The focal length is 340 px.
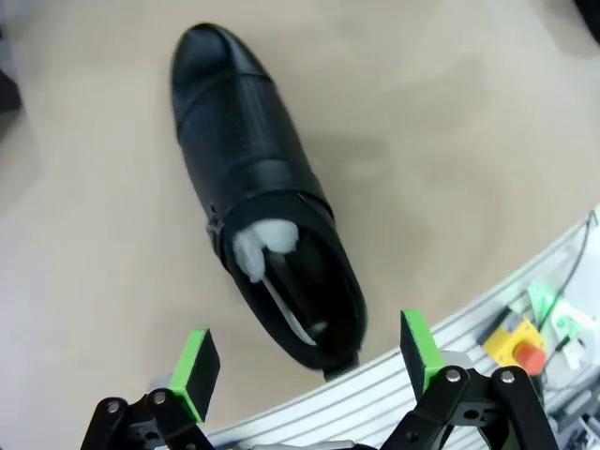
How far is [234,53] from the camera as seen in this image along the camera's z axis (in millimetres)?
223

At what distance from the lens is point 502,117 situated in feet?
0.88

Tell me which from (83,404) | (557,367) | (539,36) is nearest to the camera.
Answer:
(539,36)

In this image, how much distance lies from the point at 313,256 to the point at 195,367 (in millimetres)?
117

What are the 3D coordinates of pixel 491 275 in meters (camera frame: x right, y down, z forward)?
(0.182, 0.042, 0.290)

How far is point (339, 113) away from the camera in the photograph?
265 mm

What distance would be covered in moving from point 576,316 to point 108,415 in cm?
56.7

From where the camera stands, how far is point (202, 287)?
0.28 m

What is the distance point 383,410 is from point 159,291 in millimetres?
376

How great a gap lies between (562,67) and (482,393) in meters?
0.37

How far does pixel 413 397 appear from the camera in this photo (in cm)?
45.6

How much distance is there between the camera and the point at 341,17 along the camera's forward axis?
0.828ft

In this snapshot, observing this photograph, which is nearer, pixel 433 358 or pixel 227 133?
pixel 433 358

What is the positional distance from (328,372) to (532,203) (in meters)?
0.25

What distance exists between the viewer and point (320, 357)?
0.670ft

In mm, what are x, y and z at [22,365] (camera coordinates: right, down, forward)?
(-351, 168, 296)

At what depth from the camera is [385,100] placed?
265mm

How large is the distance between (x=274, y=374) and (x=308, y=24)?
31.5 cm

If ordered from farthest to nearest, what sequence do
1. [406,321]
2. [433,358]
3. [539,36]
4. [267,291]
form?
[539,36]
[267,291]
[406,321]
[433,358]

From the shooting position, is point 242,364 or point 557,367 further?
point 557,367

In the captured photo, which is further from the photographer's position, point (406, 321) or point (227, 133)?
point (227, 133)

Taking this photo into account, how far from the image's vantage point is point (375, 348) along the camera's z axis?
0.30 meters

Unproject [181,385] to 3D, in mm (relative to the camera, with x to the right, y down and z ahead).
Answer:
(-39, 50, 98)
